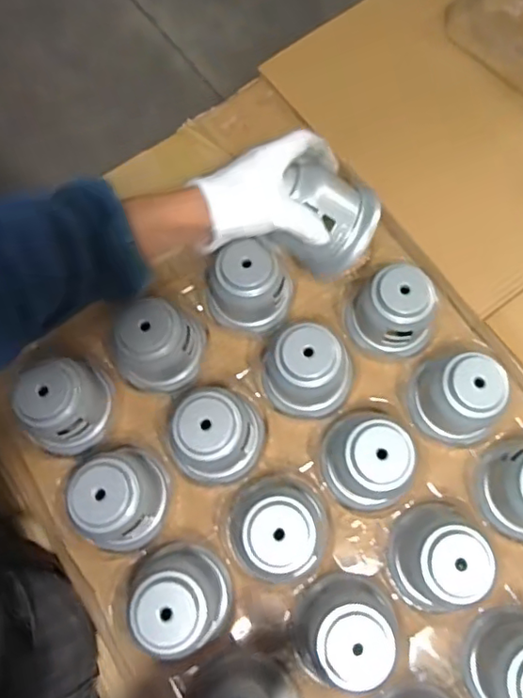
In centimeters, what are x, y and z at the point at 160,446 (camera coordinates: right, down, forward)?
(-9.4, 8.9, 55.5)

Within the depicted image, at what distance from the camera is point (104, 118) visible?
1637 millimetres

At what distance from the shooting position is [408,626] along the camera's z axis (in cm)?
50.9

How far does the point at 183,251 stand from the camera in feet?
2.048

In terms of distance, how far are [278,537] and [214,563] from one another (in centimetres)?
9.4

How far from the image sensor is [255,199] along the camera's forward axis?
0.434m

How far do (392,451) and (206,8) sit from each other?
1685 millimetres

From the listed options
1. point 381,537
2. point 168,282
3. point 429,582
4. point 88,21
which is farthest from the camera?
point 88,21

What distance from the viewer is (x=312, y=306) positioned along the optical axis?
609mm

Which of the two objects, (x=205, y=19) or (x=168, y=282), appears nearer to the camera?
(x=168, y=282)

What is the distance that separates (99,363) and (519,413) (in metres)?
0.415

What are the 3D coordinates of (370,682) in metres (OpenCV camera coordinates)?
(0.085, 0.254, 0.454)

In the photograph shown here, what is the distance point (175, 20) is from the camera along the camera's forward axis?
1.717m

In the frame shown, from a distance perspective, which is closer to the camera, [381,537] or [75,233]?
[75,233]

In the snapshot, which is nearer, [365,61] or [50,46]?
[365,61]

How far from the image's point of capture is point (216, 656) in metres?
0.524

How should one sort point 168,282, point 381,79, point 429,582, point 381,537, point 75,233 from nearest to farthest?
point 75,233 → point 429,582 → point 381,537 → point 168,282 → point 381,79

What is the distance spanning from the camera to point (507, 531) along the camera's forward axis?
1.758ft

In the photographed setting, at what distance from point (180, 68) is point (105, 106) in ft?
0.795

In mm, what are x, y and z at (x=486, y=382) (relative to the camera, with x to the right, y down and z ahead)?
(200, 27, 499)

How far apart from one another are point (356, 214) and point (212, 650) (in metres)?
0.401

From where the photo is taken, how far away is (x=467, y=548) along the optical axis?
1.548ft

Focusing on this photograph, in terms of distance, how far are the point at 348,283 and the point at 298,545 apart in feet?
0.877
